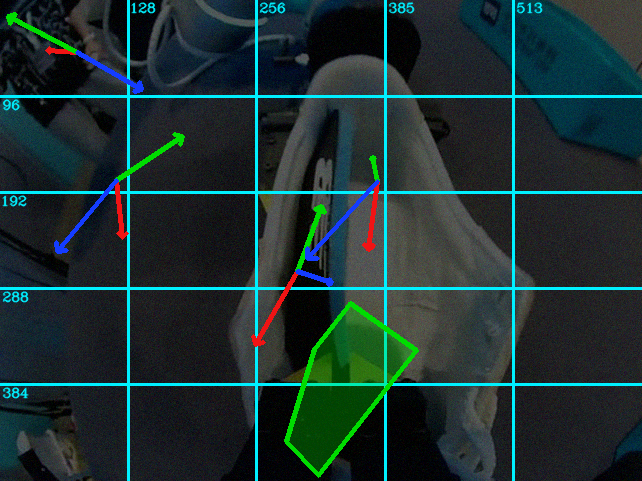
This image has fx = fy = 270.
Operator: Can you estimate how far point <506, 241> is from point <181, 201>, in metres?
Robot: About 0.293 metres
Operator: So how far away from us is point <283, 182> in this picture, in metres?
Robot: About 0.114 metres
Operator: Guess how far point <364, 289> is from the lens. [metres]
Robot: About 0.164 metres
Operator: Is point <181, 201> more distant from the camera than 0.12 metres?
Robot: Yes
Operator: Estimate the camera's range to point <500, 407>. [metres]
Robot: About 0.135 metres
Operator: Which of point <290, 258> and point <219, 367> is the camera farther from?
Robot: Point <219, 367>
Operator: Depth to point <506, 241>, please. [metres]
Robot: About 0.182 metres
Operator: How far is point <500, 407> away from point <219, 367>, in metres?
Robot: About 0.216 metres
